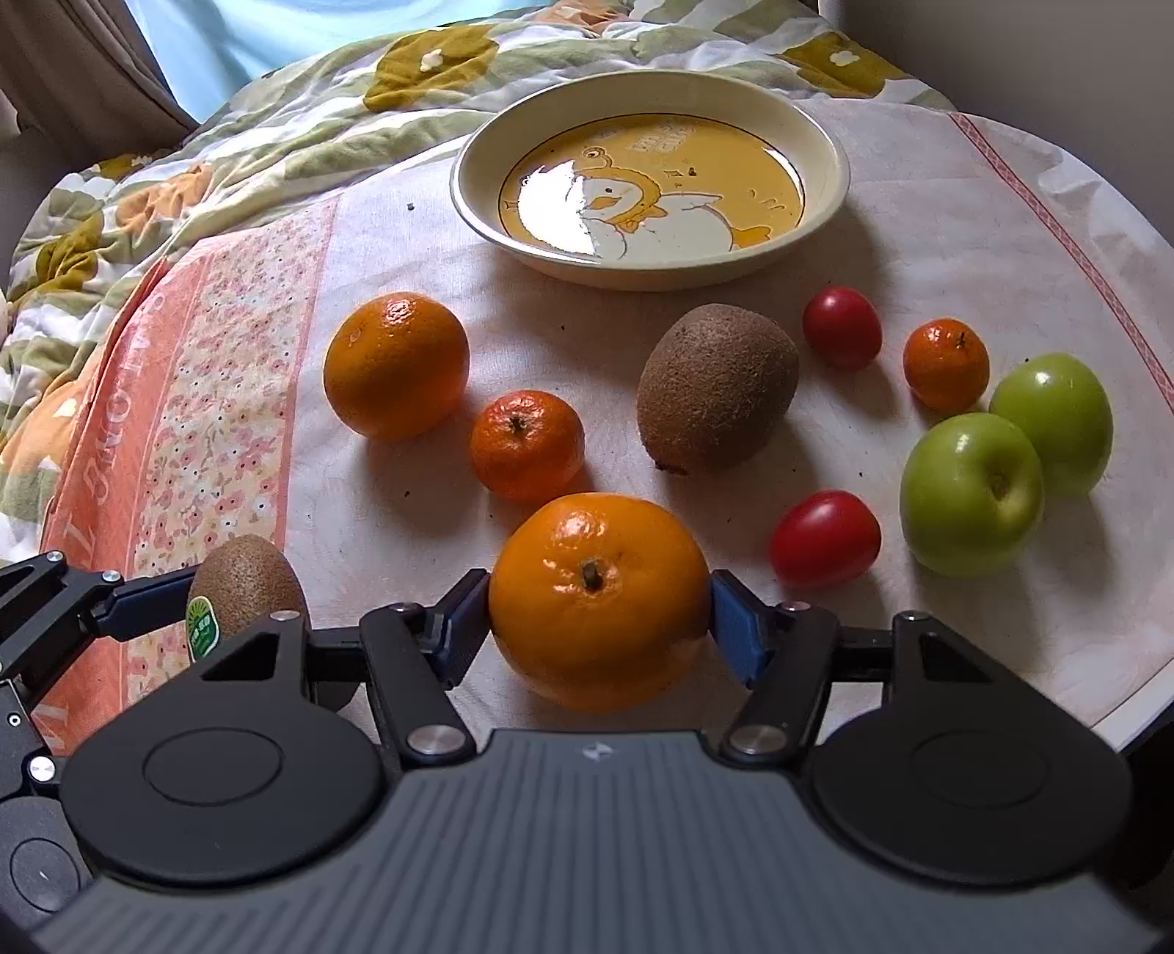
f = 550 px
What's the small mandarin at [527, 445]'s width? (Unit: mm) 38 millimeters
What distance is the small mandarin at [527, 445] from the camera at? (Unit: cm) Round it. 17 centimeters
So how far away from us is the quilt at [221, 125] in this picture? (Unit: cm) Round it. 87 centimeters
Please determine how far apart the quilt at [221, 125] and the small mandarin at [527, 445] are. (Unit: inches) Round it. 52 inches
